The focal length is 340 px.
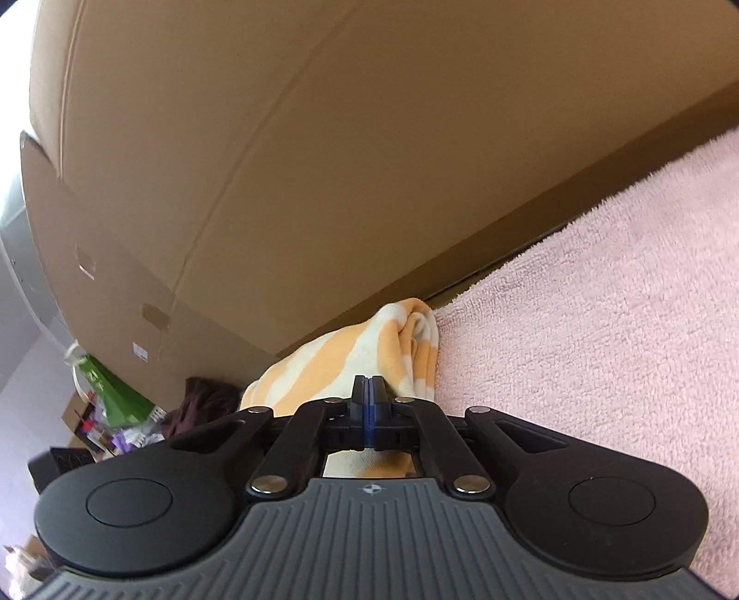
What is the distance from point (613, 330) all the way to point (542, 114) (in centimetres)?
11.0

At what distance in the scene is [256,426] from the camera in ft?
0.261

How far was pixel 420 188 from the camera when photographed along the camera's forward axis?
0.192 meters

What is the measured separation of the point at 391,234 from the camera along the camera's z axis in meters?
0.221

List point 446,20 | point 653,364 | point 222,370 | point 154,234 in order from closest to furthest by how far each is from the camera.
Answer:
point 653,364, point 446,20, point 154,234, point 222,370

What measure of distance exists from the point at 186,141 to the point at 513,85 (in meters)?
0.210

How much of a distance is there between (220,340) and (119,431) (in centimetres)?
122.6

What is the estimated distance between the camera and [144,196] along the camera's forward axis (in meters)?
0.253

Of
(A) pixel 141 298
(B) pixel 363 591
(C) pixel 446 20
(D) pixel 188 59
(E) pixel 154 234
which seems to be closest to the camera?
(B) pixel 363 591

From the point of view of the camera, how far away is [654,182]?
12.0 cm

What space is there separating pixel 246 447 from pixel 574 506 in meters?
0.070

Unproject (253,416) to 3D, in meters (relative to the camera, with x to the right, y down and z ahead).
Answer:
(-0.032, 0.030, 0.084)

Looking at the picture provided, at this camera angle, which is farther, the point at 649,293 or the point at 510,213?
the point at 510,213

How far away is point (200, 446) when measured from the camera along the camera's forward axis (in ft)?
0.228

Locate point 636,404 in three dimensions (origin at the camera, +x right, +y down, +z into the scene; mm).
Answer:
(82, 32, 82)

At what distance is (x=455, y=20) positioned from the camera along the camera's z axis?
11.5 cm

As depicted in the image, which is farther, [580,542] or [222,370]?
[222,370]

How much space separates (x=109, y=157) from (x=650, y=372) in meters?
0.393

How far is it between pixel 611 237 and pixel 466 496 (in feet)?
0.440

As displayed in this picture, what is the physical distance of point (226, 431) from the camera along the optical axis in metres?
0.077

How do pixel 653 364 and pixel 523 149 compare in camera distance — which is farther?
pixel 523 149

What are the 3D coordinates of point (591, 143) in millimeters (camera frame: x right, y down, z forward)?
(114, -84, 142)

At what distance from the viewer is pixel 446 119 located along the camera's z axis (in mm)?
157
